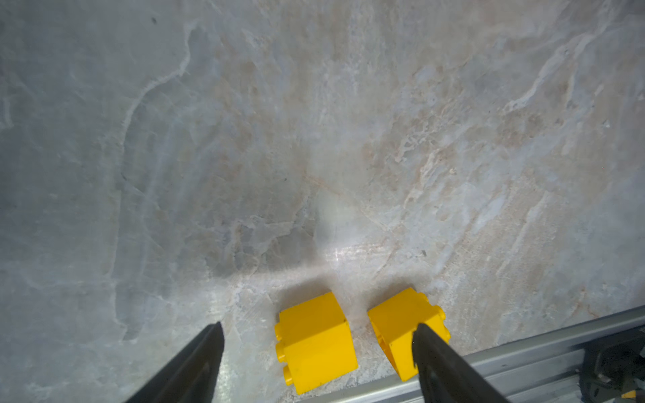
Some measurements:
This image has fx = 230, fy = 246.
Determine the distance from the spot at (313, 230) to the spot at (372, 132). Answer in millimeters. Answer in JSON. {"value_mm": 70}
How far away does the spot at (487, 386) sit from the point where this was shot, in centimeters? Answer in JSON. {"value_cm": 6.2}
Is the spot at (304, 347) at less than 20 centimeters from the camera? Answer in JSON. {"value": true}
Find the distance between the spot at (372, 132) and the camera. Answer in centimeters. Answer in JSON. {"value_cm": 14.5}
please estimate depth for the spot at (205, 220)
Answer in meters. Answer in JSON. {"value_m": 0.131}
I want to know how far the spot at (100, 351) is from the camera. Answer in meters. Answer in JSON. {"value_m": 0.131}
